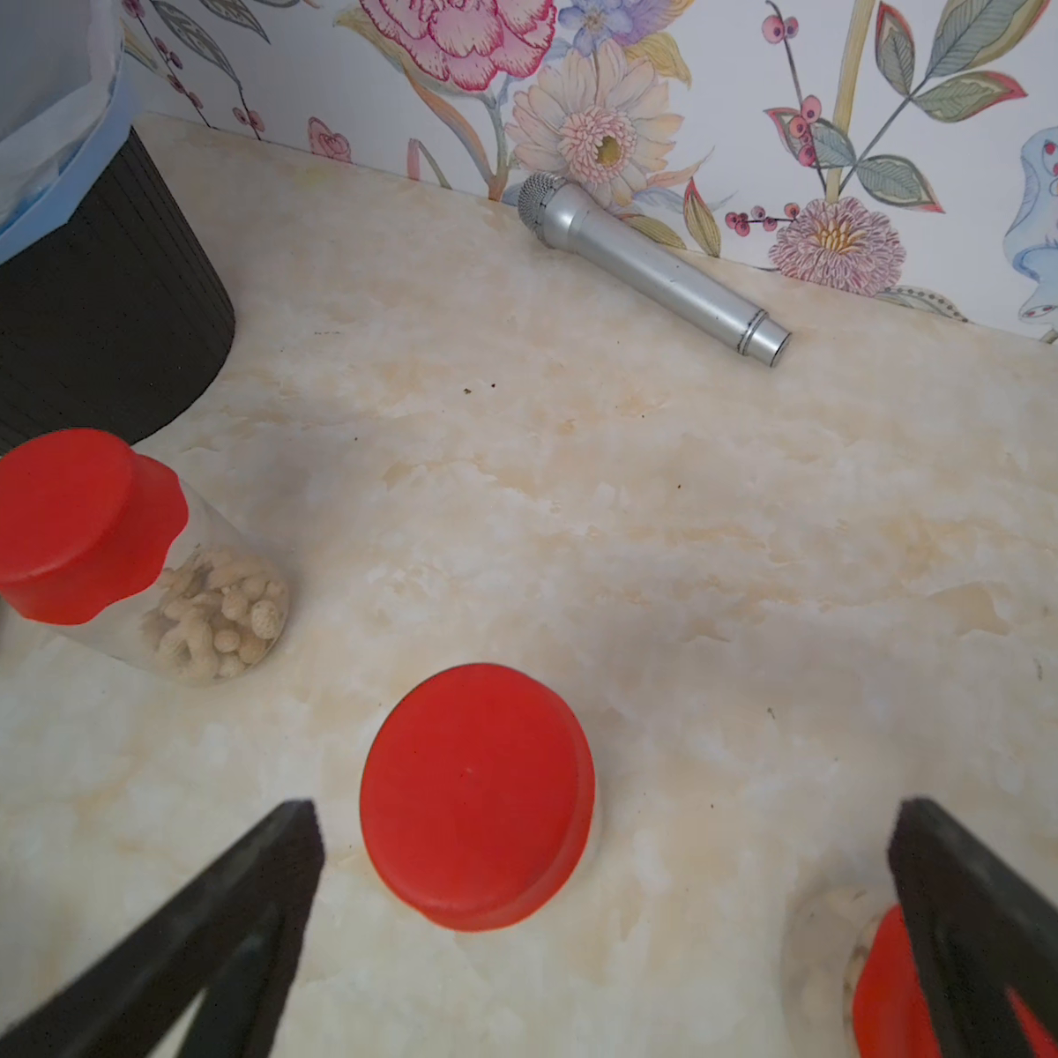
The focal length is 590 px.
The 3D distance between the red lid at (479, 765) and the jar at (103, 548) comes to 6.6 inches.
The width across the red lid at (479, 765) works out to 2.7 inches.
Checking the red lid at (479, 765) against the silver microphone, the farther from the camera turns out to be the silver microphone.
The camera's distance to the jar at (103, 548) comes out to 8.7 inches.
